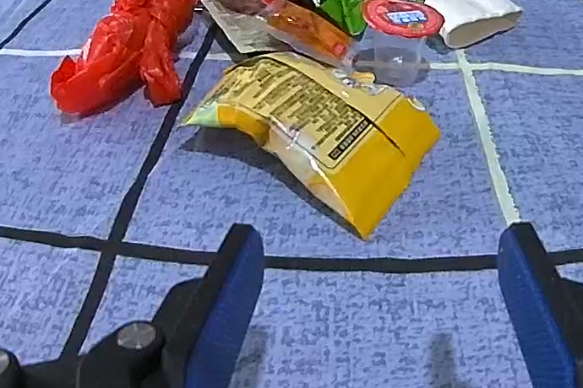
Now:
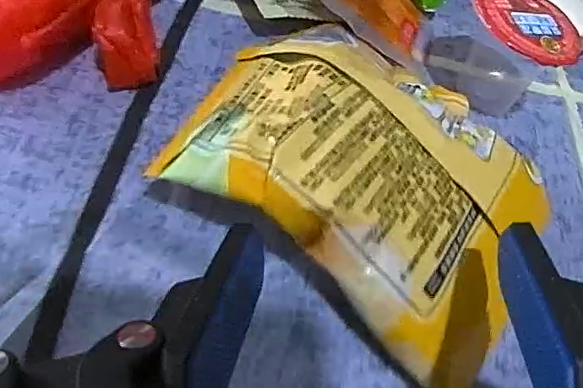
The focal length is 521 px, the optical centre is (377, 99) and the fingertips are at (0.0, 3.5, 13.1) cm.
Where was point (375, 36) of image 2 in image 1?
[312, 51]
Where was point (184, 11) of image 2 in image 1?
[194, 63]
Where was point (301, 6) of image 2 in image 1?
[265, 44]
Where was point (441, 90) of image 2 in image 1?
[356, 73]
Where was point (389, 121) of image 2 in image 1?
[304, 79]
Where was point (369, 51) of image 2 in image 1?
[307, 59]
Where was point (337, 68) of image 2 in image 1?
[275, 61]
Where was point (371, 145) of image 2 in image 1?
[292, 89]
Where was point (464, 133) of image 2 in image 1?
[361, 86]
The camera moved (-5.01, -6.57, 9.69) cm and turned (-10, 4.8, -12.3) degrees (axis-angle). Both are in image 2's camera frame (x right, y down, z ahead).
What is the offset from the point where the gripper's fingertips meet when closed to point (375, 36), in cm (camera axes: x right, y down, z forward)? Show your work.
Match in image 1: (312, 51)
Lens distortion: small
With the camera's turn undone = (312, 51) rotated by (10, -4.8, 12.3) degrees = (287, -62)
Shift in y = -62 - 36 = -98 px
Pixels from centre = -62 - 99 = -161 px
Depth = (focal length × move down - pixels from centre × move ahead) / shift = (521 × (-6.57) - (-161) × 9.69) / (-98) = (-3422.97 - (-1560.09)) / (-98) = -1862.88 / (-98) = 19.0 cm
Right of the camera = (x - centre x) × depth / focal length = (375 - 377) × 19.0 / 521 = -0.1 cm
Down from the camera = (y - centre y) × depth / focal length = (36 - 99) × 19.0 / 521 = -2.3 cm
Offset = (right, down, depth) - fingertips = (-0.1, -2.3, 19.0) - (0.0, 3.5, 13.1) = (-0.1, -5.8, 5.9) cm
Between the fingers? no
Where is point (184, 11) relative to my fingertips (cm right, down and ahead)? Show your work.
Match in image 1: (194, 63)
Lens distortion: significant, but it mostly cancels in the depth
With the camera's turn undone = (194, 63) rotated by (10, -4.8, 12.3) degrees = (159, -79)
Shift in y = -79 - 11 = -90 px
Pixels from centre = -79 - 99 = -178 px
Depth = (focal length × move down - pixels from centre × move ahead) / shift = (521 × (-6.57) - (-178) × 9.69) / (-90) = (-3422.97 - (-1724.82)) / (-90) = -1698.15 / (-90) = 18.9 cm
Right of the camera ≈ -7.5 cm
Down from the camera ≈ -3.4 cm
Offset = (right, down, depth) - fingertips = (-7.5, -3.4, 18.9) - (0.0, 3.5, 13.1) = (-7.5, -6.9, 5.8) cm
Between the fingers? no
